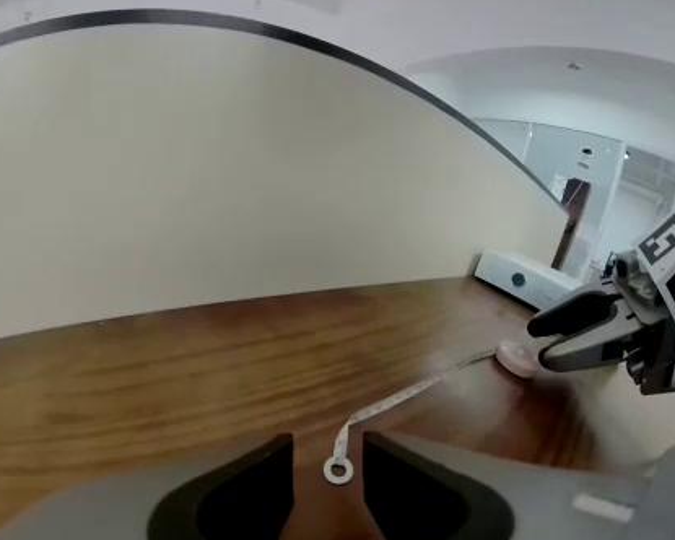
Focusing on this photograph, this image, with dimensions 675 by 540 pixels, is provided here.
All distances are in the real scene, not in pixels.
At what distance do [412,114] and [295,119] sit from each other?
154 millimetres

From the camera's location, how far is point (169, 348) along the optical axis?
0.164 m

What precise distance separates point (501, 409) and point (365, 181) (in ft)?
0.887

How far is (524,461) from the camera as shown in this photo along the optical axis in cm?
11.3

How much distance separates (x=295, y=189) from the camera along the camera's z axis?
24.7 centimetres

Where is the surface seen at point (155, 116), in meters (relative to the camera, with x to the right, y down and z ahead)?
(-0.143, -0.129, 0.159)

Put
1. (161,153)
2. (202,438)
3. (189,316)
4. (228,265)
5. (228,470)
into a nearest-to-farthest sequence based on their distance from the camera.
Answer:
(228,470) < (202,438) < (161,153) < (189,316) < (228,265)

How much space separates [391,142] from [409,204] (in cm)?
8.7

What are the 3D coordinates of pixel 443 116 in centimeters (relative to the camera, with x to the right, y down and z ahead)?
(14.3, -21.7, 30.8)

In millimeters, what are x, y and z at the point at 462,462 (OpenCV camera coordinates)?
(40, 58, 56)

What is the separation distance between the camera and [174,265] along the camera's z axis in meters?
0.209

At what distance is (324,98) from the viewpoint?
0.741 ft

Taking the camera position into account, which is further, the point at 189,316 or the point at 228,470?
the point at 189,316

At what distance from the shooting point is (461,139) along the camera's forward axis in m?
0.341

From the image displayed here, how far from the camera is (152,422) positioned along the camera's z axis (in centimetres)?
10.6

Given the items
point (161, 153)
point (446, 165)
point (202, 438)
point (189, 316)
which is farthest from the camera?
point (446, 165)

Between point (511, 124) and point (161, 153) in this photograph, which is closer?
point (161, 153)

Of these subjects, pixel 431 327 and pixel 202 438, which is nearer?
pixel 202 438

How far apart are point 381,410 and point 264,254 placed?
18.9 centimetres

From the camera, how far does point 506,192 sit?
1.524 ft

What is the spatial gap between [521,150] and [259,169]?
4518mm

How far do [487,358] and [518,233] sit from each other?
0.508 metres

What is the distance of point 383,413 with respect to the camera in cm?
14.4
